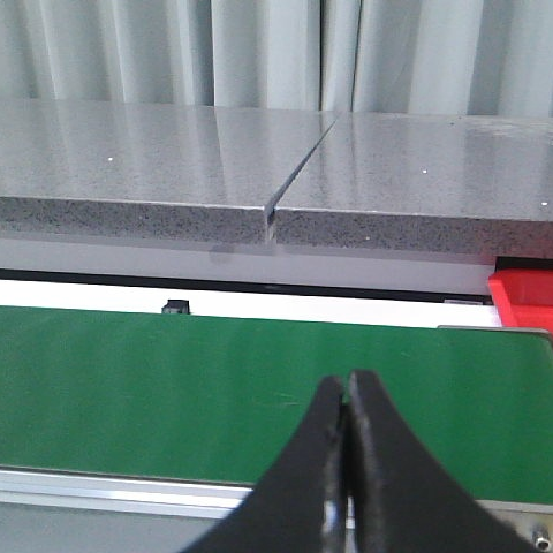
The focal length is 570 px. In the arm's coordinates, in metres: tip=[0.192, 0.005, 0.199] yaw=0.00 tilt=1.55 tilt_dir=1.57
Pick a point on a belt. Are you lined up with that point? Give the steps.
Belt: pixel (207, 391)
Going straight down, the gripper lands: below the image
Error right in the image: about -0.081 m
Error up in the image: about 0.175 m
Image right, in the arm's axes = (cos(yaw), sin(yaw)) = (cos(0.00), sin(0.00)) = (1.000, 0.000)
Image up, in the arm's axes = (-sin(yaw), cos(yaw)) = (0.000, 1.000)
Move = error right * image right + error up * image up = -0.081 * (1.000, 0.000) + 0.175 * (0.000, 1.000) = (-0.081, 0.175) m
Goal = tip + move = (0.192, 0.005) + (-0.081, 0.175) = (0.111, 0.180) m
Distance to move = sqrt((-0.081)^2 + 0.175^2) = 0.193 m
Lined up (within 0.02 m)? 0.193 >= 0.02, so no
